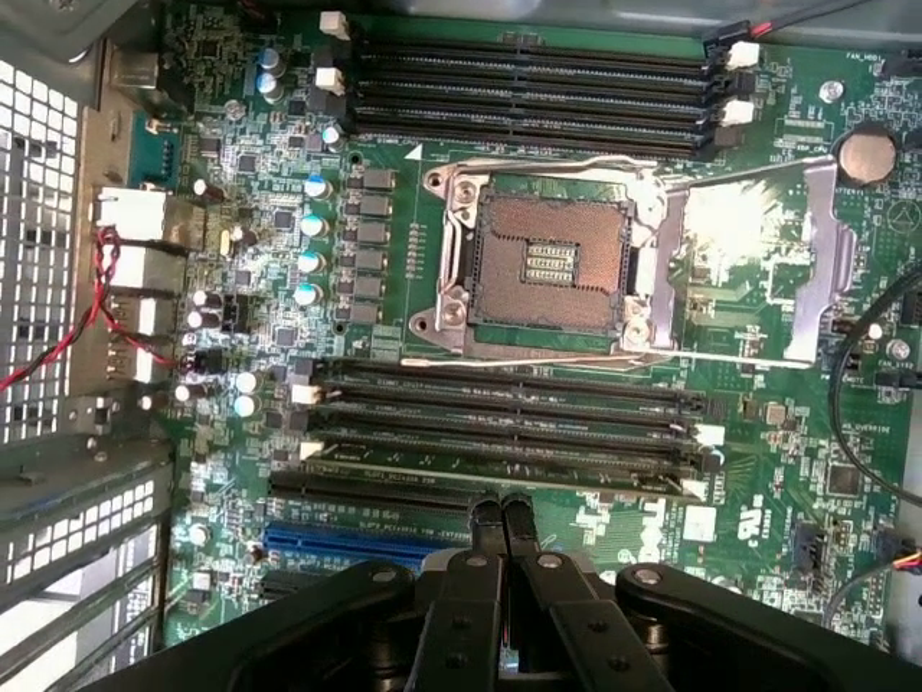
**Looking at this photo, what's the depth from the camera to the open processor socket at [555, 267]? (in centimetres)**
21.8 centimetres.

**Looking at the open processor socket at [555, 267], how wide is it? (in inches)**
3.1 inches.

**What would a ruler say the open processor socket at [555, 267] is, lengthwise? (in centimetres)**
13.3 centimetres.

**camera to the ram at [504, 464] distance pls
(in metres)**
0.221 metres.

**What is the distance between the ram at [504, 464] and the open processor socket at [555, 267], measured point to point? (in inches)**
3.1 inches.

